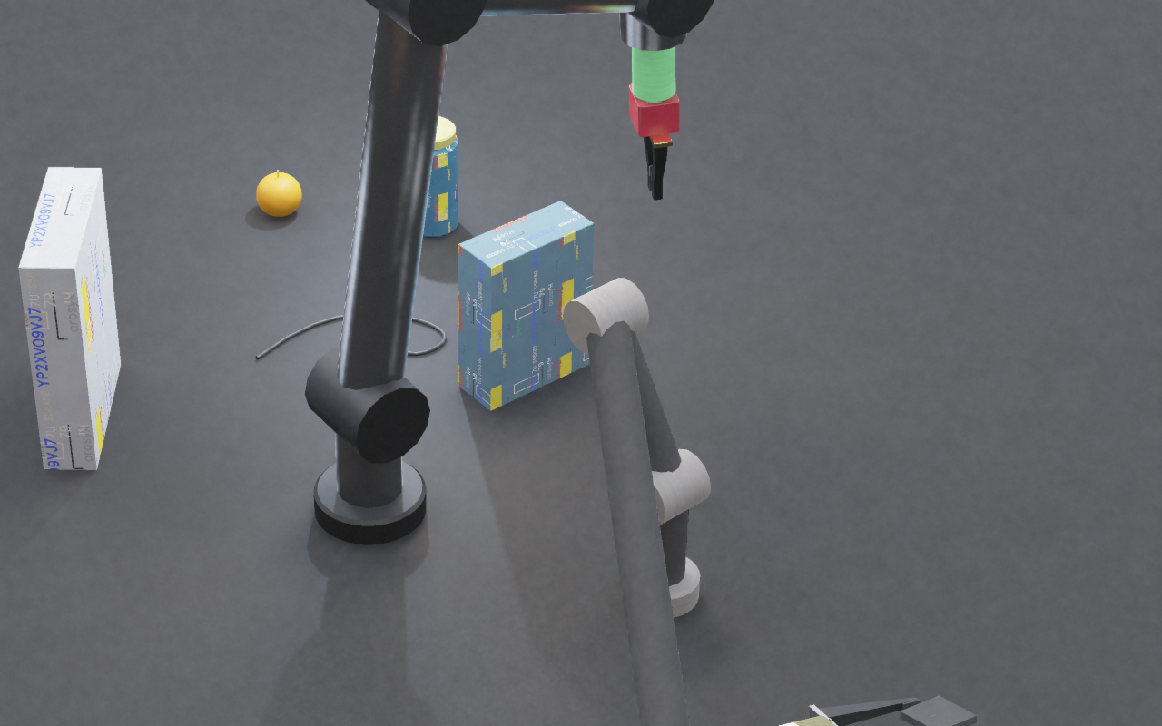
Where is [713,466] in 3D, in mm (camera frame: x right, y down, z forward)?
(154, 121, 3014)

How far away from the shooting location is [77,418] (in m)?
2.936

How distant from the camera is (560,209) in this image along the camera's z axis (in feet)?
10.069

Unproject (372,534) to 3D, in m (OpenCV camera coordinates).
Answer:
(-0.231, 0.190, 2.872)

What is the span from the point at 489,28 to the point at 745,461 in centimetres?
107.2

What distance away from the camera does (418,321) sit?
322.9 cm

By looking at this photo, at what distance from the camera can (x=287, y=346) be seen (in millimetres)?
3185

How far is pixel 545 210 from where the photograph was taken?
10.056 feet

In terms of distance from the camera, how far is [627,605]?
2510 mm

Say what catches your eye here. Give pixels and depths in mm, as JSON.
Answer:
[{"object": "box", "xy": [71, 318], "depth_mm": 2853}]

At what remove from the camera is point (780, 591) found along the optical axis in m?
2.841

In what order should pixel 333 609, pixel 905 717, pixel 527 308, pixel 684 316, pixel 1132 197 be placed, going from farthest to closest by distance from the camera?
pixel 1132 197 > pixel 684 316 > pixel 527 308 > pixel 333 609 > pixel 905 717

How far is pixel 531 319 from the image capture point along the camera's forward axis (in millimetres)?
3057

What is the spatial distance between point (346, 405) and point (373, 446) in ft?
0.177

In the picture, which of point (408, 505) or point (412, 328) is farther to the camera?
point (412, 328)

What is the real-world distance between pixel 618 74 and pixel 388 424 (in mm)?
1086

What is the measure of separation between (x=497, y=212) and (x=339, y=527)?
0.698m
